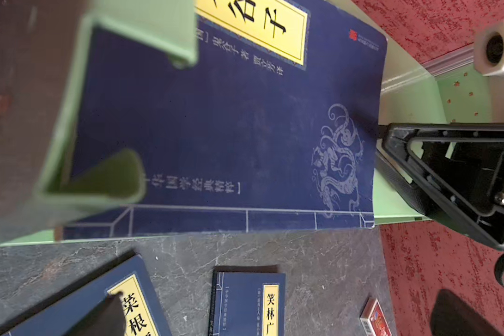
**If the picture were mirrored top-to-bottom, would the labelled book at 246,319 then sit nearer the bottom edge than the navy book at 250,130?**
No.

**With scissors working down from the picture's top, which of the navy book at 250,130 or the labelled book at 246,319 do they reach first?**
The navy book.

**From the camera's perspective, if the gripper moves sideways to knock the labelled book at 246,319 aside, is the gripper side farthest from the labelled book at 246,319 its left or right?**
Right.

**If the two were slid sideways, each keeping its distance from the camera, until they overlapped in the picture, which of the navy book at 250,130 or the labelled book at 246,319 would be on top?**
The navy book.

